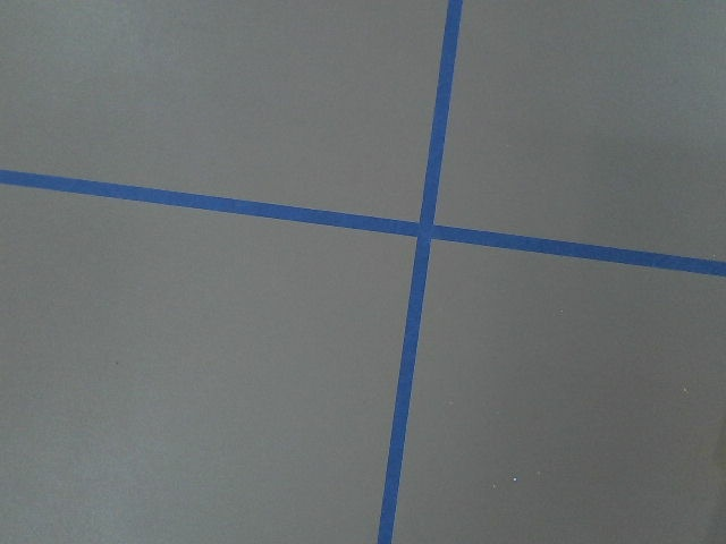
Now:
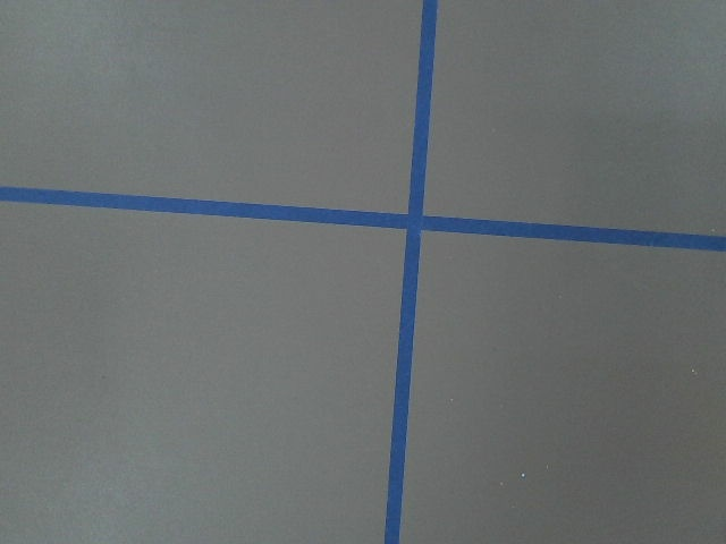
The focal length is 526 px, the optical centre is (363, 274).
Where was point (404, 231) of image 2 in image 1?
[414, 239]
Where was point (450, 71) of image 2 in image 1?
[469, 86]
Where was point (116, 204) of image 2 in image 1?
[136, 196]
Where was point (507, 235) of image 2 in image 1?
[514, 248]
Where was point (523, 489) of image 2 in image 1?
[514, 492]
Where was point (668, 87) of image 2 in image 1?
[680, 113]
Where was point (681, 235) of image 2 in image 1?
[682, 258]
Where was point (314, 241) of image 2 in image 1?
[327, 244]
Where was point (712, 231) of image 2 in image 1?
[713, 256]
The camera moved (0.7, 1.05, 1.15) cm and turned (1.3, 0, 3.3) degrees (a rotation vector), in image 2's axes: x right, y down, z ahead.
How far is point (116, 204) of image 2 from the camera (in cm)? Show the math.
Match in image 1: (136, 196)
Lens distortion: small
Without the rotation = (136, 196) rotated by (-1.3, 0, -3.3) degrees = (133, 221)
Parallax in x = 133 - 116 = 17 px
Pixels from centre = 133 - 363 = -230 px
Depth = (focal length * move right - pixels from centre * move ahead) / parallax = (526 * 0.7 - (-230) * 1.15) / 17 = (368.2 - (-264.5)) / 17 = 632.7 / 17 = 37.2 cm
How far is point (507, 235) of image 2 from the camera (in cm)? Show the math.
Match in image 1: (514, 248)
Lens distortion: small
Without the rotation = (514, 248) rotated by (-1.3, 0, -3.3) degrees = (512, 251)
Parallax in y = 251 - 235 = 16 px
Pixels from centre = 251 - 274 = -23 px
Depth = (focal length * move down - pixels from centre * move ahead) / parallax = (526 * 1.05 - (-23) * 1.15) / 16 = (552.3 - (-26.45)) / 16 = 578.75 / 16 = 36.2 cm
